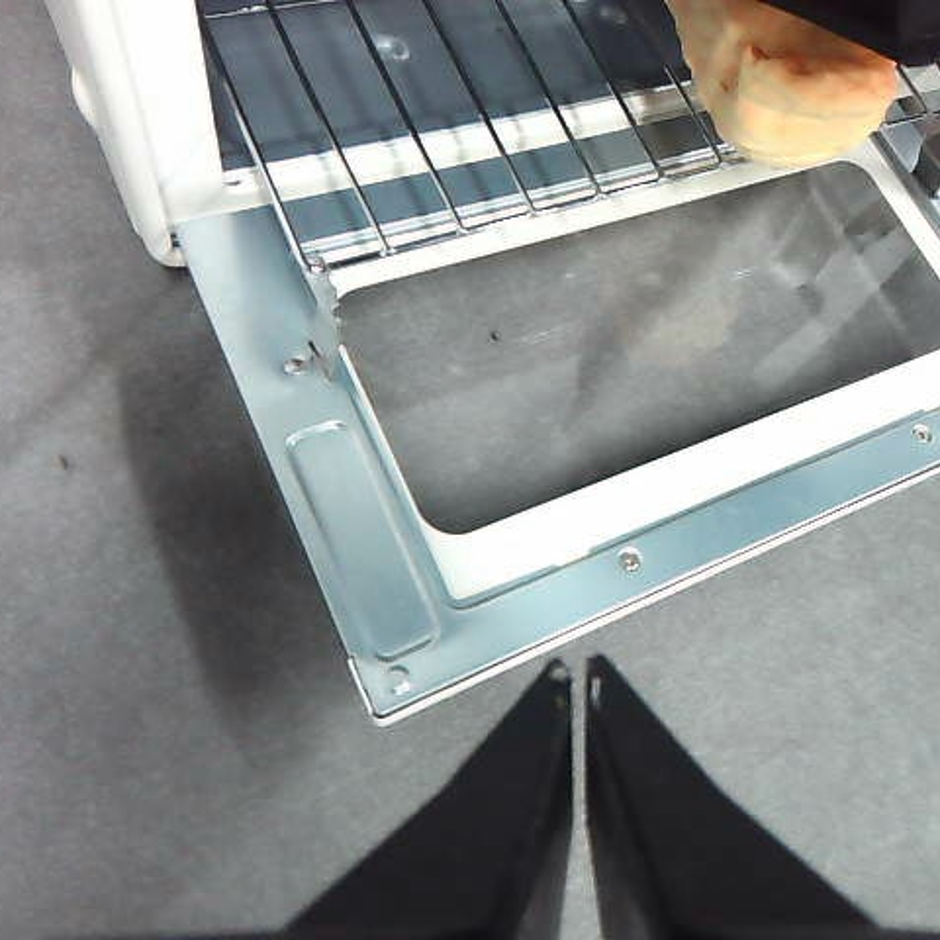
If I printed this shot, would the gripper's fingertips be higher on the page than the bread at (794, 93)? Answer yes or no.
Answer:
No.
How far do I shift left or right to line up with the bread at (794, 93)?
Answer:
6 centimeters right.
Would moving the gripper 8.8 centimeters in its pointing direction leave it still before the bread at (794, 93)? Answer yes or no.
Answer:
Yes.
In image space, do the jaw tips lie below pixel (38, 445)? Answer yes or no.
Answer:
Yes.
